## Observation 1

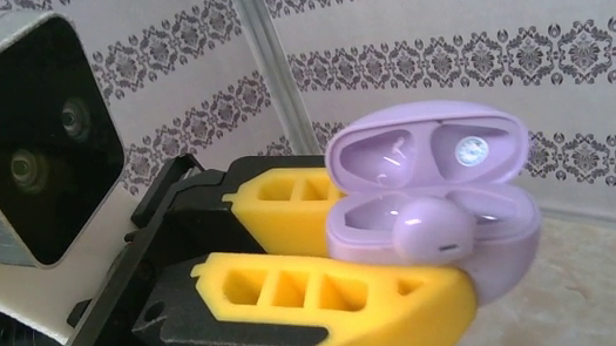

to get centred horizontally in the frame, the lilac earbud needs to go left.
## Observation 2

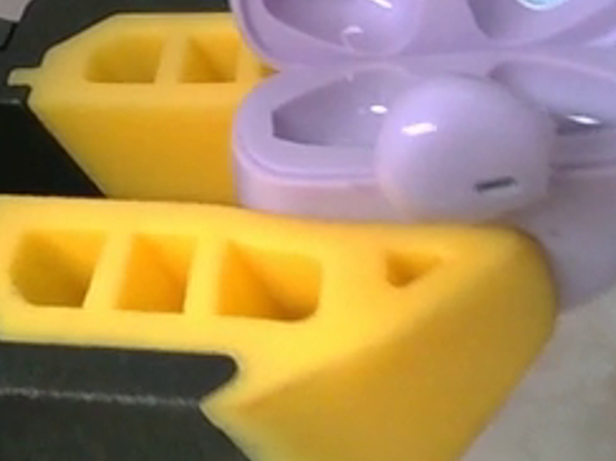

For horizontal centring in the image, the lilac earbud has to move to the left.
